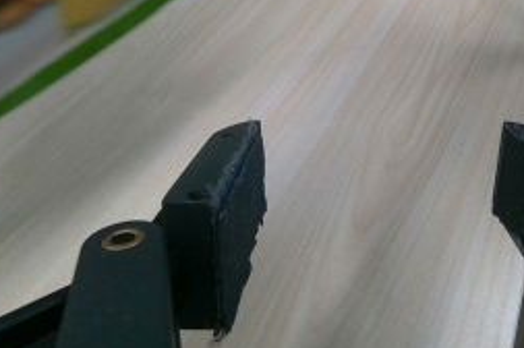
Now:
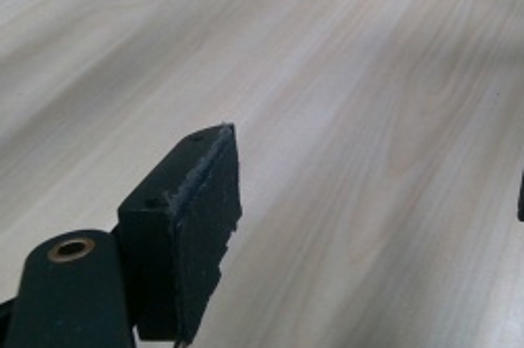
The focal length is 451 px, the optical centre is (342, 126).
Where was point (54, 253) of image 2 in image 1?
on the gripper
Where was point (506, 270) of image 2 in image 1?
[469, 329]
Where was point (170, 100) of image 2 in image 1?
[130, 155]
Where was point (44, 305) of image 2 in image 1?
on the gripper
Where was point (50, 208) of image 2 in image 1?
out of view
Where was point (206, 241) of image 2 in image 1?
on the gripper
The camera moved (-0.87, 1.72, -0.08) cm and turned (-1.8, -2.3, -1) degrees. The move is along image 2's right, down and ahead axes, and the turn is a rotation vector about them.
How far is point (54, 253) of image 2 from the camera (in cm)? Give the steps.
Same point in image 1: it moves with the camera, so can't triangulate
Estimated depth: about 6.5 cm
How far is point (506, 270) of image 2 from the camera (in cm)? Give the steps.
Same point in image 1: (469, 329)
Lens distortion: small
Corrected for the turn = (469, 329) rotated by (1.8, 2.3, 1) degrees = (483, 317)
Shift in y = 317 - 270 = 47 px
Pixels from centre = 317 - 126 = 191 px
Depth = (focal length * move down - pixels from centre * move ahead) / shift = (451 * 1.72 - 191 * (-0.08)) / 47 = (775.72 - (-15.28)) / 47 = 791 / 47 = 16.8 cm
